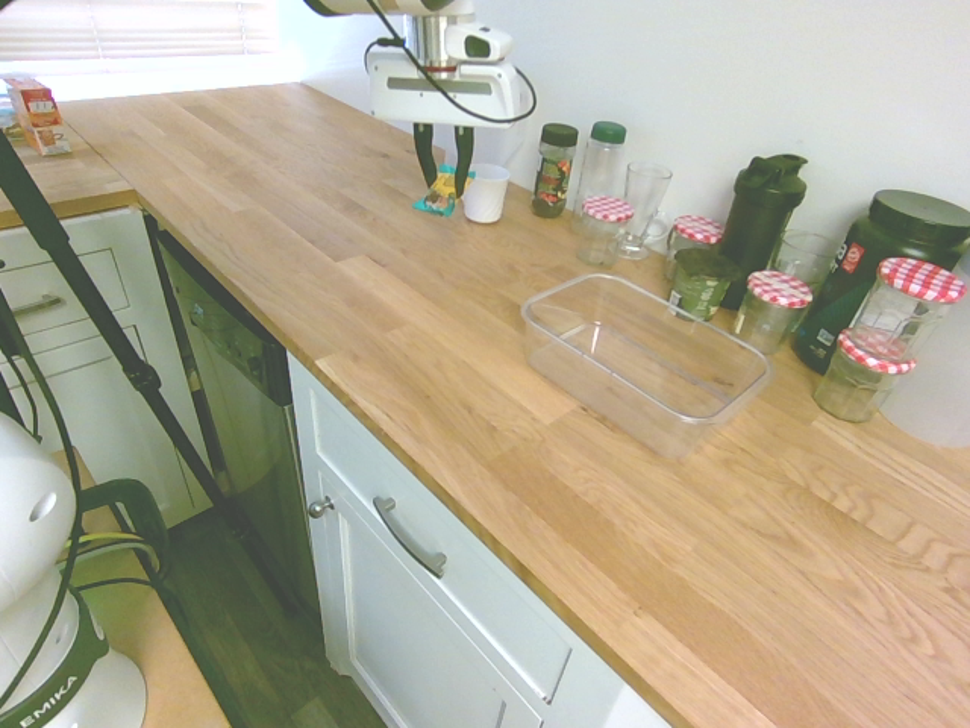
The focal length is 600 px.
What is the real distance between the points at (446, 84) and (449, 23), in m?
0.073
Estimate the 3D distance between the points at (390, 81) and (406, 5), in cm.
15.7
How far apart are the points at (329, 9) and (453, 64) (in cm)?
15.3
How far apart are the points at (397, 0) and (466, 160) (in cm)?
22.1
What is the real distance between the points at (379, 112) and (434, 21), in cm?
14.6
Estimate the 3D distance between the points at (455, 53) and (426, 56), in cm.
3.5
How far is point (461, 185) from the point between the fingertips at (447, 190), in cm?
3.0
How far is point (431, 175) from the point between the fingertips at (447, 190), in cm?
3.2
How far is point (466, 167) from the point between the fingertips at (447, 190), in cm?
4.6
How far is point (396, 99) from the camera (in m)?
0.774
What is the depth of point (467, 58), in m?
0.704
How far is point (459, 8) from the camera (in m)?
0.686
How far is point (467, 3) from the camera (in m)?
0.692
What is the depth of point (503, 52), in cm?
70.1
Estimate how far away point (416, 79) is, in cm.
75.5
